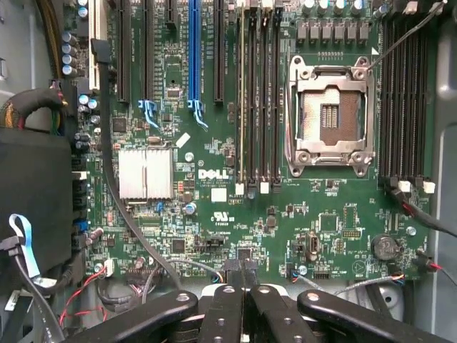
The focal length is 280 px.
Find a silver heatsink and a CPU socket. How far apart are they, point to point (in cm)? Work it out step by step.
Silver heatsink: pixel (145, 169), depth ≈ 23.8 cm
CPU socket: pixel (329, 113), depth ≈ 24.0 cm
Difference across the image ≈ 16.4 cm
Depth difference = 24.0 − 23.8 = 0.2 cm
Total distance = √(difference across the image² + depth difference²) = √(16.4² + 0.2²) = 16.4 cm
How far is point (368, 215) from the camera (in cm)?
24.6
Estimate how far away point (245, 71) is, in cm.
24.0
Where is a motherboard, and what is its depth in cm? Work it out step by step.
Pixel: (262, 141)
Edges: (76, 142), (431, 142)
Size in the image = 431 − 76 = 355 px
Physical size ≈ 30.6 cm
Distance = focal length × physical size ÷ size in the image = 280 × 30.6 ÷ 355 = 24.1 cm
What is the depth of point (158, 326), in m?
0.087
